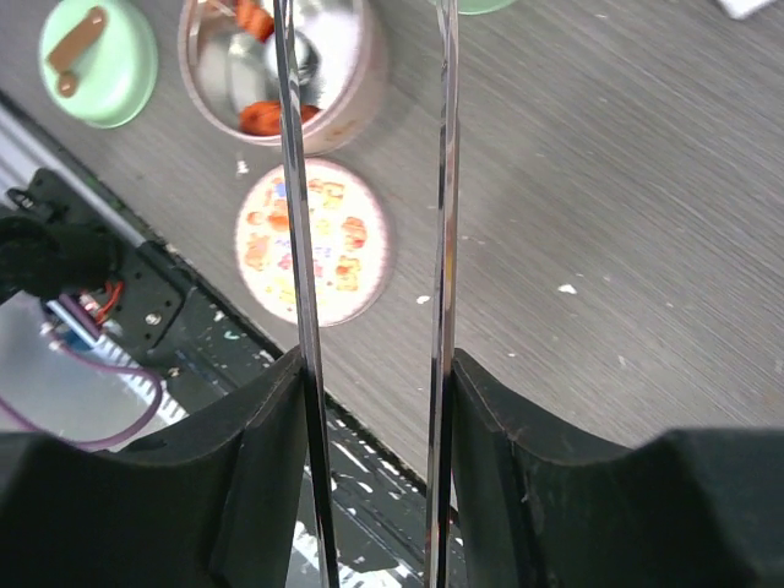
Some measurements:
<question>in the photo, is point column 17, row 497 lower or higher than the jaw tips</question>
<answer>lower</answer>
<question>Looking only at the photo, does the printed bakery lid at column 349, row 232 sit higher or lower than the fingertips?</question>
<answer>higher</answer>
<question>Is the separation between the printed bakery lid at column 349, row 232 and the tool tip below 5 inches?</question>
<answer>nope</answer>
